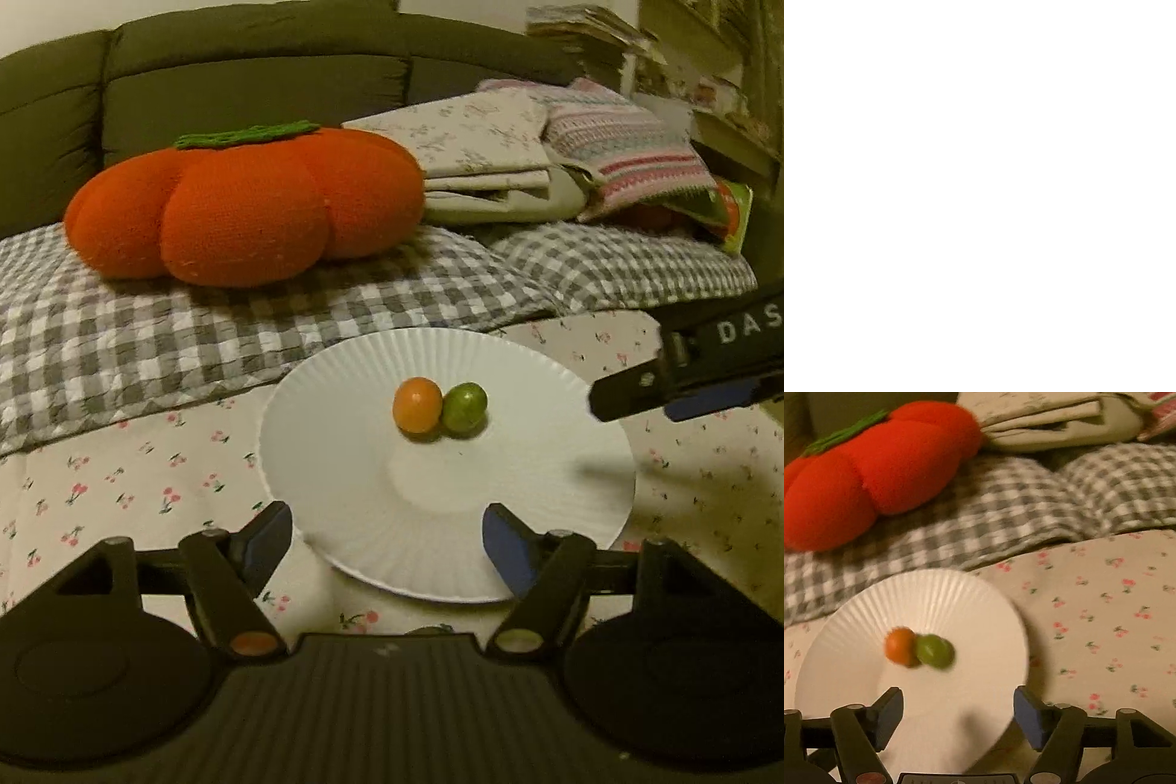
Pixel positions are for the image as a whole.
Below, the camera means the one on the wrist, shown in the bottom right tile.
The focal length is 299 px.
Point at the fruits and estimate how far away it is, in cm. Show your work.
Position in the image: (901, 645)
Endpoints: (898, 626), (901, 666)
Size in the image = √((901 - 898)² + (666 - 626)²) = 40 px
Real size ≈ 3.6 cm
Distance = focal length · real size / size in the image = 299 · 3.6 / 40 = 26.9 cm
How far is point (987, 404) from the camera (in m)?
0.431
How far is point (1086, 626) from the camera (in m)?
0.254
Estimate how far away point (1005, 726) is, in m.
0.181
